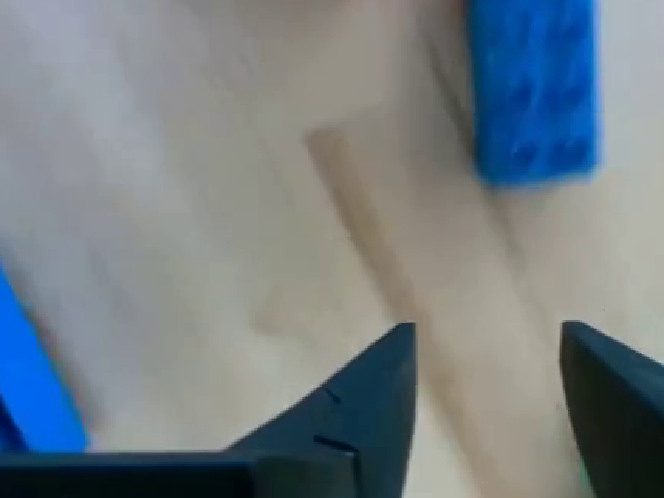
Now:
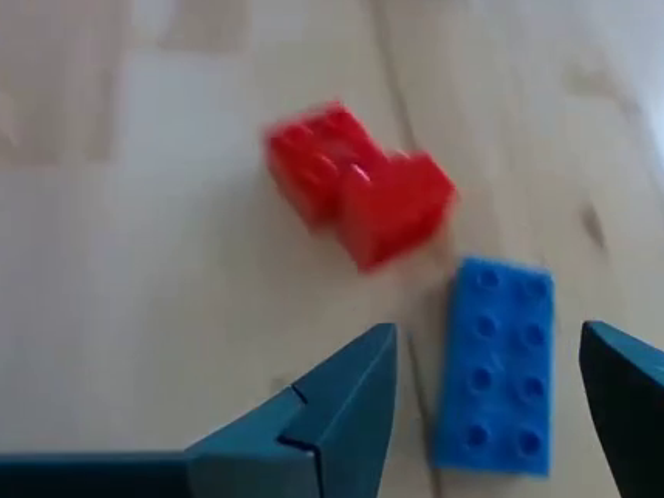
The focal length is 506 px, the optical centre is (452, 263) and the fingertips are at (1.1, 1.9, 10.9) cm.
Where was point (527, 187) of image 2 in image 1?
out of view
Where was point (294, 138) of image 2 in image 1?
out of view
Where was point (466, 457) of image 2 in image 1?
[516, 167]
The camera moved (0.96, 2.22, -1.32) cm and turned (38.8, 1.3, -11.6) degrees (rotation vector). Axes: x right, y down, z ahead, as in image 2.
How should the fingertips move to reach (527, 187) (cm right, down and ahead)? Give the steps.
In image 1: out of view, so can't triangulate
Estimated depth ≈ 20.4 cm
Right of the camera = (x - centre x) · depth / focal length = (527 - 452) · 20.4 / 506 = 3.0 cm
Down from the camera = (y - centre y) · depth / focal length = (187 - 263) · 20.4 / 506 = -3.1 cm
From the fingertips = (right, down, depth) - fingertips = (3.0, -3.1, 20.4) - (1.1, 1.9, 10.9) = (1.9, -5.0, 9.5) cm
Between the fingers? no
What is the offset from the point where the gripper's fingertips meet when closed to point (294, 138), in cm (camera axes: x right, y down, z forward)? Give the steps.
In image 1: out of view, so can't triangulate
Estimated depth ≈ 16.2 cm
Right of the camera = (x - centre x) · depth / focal length = (294 - 452) · 16.2 / 506 = -5.1 cm
Down from the camera = (y - centre y) · depth / focal length = (138 - 263) · 16.2 / 506 = -4.0 cm
From the fingertips = (right, down, depth) - fingertips = (-5.1, -4.0, 16.2) - (1.1, 1.9, 10.9) = (-6.2, -5.9, 5.3) cm
Between the fingers? no
